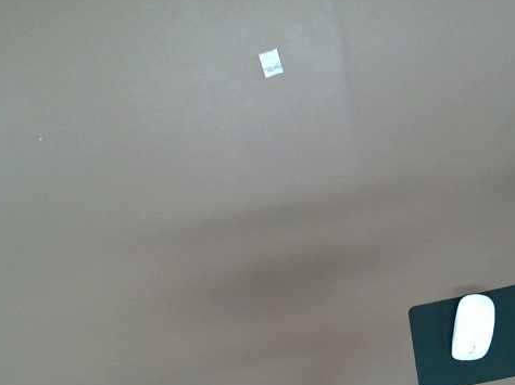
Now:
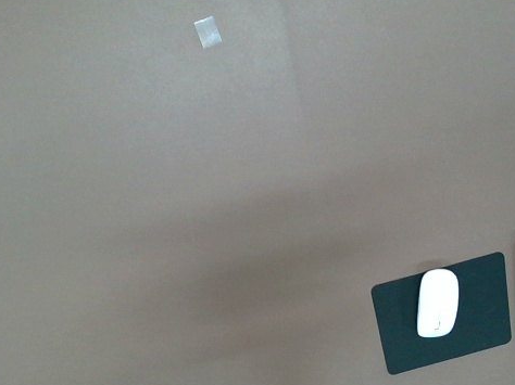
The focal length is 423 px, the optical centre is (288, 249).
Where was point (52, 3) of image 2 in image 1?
[133, 34]
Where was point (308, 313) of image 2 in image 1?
[346, 330]
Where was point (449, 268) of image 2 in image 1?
[486, 294]
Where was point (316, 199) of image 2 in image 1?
[361, 221]
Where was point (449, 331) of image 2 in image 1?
[483, 355]
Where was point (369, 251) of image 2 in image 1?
[409, 273]
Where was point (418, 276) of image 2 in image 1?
[456, 299]
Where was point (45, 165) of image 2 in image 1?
[112, 178]
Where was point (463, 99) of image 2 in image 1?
[509, 133]
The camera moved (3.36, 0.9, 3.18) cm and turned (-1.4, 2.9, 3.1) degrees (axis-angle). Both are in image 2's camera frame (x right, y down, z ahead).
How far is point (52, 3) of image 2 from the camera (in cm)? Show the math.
Match in image 1: (133, 34)
Lens distortion: small
With the camera's turn undone = (133, 34) rotated by (1.4, -2.9, -3.1) degrees = (94, 26)
Shift in x = 94 - 52 = 42 px
Pixels from centre = 94 - 288 = -194 px
Depth = (focal length · move right - pixels from centre · move ahead) / shift = (423 · 3.36 - (-194) · 3.18) / 42 = (1421.28 - (-616.92)) / 42 = 2038.2 / 42 = 48.5 cm
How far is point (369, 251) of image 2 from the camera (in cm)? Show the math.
Match in image 1: (409, 273)
Lens distortion: small
With the camera's turn undone = (409, 273) rotated by (1.4, -2.9, -3.1) degrees = (387, 256)
Shift in x = 387 - 369 = 18 px
Pixels from centre = 387 - 288 = 99 px
Depth = (focal length · move right - pixels from centre · move ahead) / shift = (423 · 3.36 - 99 · 3.18) / 18 = (1421.28 - 314.82) / 18 = 1106.46 / 18 = 61.5 cm
